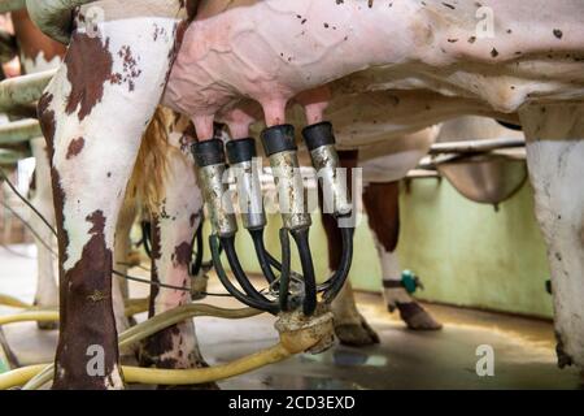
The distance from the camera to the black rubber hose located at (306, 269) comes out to 1.66 m.
